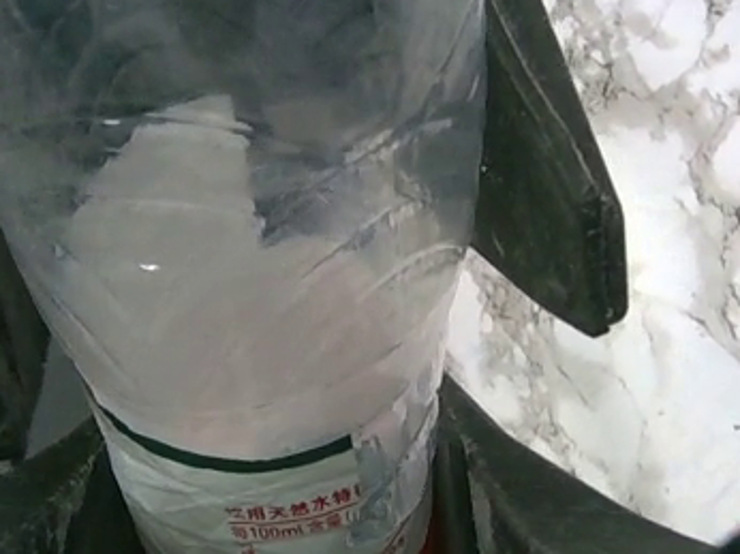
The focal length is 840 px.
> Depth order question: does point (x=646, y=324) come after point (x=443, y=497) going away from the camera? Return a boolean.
true
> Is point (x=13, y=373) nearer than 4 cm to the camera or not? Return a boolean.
false
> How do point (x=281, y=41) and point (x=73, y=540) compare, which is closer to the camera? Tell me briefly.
Going with point (x=281, y=41).
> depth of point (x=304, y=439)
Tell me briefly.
Depth: 8.5 cm.
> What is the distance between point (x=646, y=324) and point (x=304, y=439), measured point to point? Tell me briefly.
I'd say 35.9 cm.
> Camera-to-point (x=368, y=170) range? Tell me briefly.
That's 7.3 cm.
